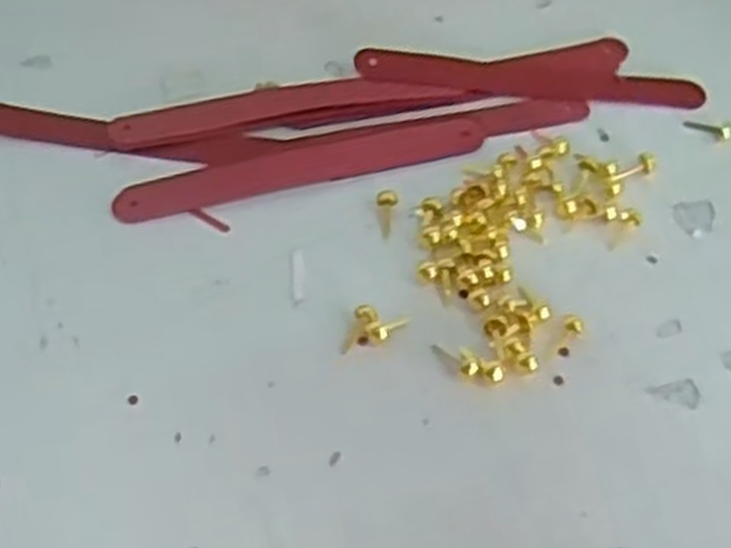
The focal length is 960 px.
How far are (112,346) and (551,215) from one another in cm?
15.2

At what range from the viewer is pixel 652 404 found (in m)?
0.29

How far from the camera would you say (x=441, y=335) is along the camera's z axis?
296 millimetres

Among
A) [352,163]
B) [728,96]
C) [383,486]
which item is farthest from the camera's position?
[728,96]

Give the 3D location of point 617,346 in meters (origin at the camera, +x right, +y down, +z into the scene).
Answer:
(0.077, 0.022, 0.300)

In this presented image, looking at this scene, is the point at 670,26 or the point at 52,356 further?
the point at 670,26

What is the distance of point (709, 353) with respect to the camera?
0.30 meters

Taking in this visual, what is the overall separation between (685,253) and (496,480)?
0.11 m

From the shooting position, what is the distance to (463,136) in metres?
0.35

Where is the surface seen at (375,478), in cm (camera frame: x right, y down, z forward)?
(0.3, 5.7, 26.8)

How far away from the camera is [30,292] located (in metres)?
0.29

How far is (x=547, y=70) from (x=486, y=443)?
162mm

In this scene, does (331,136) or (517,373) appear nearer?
(517,373)

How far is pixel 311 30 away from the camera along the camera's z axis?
37.5 cm

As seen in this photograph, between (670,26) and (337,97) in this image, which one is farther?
(670,26)

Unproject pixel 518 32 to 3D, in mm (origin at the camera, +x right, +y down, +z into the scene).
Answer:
(61, -97, 388)

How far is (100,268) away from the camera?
301mm

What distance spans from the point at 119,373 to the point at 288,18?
0.17m

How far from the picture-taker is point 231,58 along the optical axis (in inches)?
14.33

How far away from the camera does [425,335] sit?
0.969 ft

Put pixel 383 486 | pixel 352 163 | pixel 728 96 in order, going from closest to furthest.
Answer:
pixel 383 486 < pixel 352 163 < pixel 728 96

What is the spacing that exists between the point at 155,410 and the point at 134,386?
1.0cm
